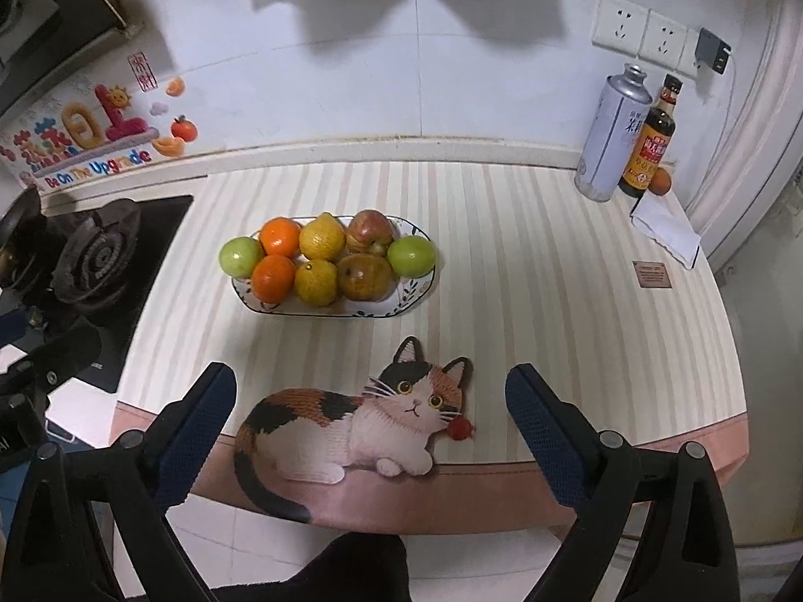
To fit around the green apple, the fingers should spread six centimetres.
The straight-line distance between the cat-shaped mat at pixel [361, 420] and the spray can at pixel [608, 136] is fifty-three centimetres.
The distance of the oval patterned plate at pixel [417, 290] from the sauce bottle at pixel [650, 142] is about forty-eight centimetres.
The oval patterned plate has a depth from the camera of forty-three centimetres.
